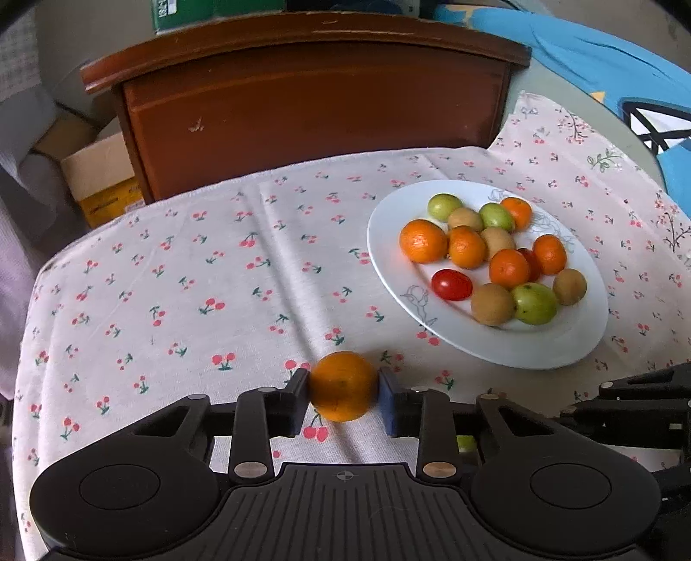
Turned upside down by a half turn, would the image show the cherry-print cloth at <226, 287> in its left half?
no
In normalised coordinates running from -1 at the left edge to +1 at the right edge, is the white plate at <557, 343>'s horizontal coordinate negative or positive?
positive
After a vertical flip (top swapped with bottom), which half of the image would the part of the cherry-print cloth at <226, 287> be in, left or right?
left
